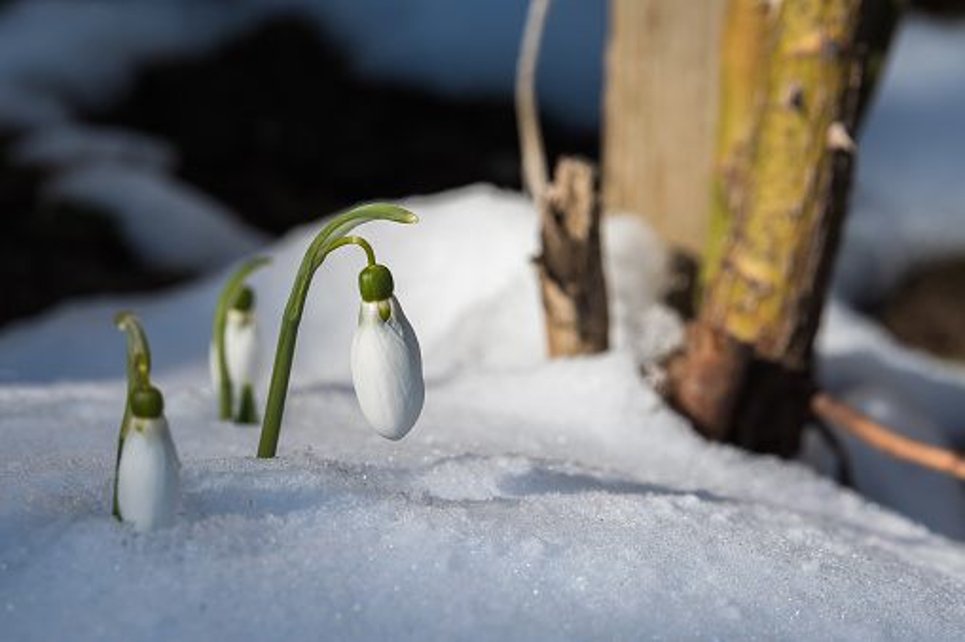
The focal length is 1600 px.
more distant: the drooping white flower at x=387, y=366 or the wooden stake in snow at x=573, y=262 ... The wooden stake in snow
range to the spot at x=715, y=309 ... 372 mm
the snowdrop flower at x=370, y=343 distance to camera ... 243 mm
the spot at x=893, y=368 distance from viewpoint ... 440 mm
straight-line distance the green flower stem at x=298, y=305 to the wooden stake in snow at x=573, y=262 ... 108 mm
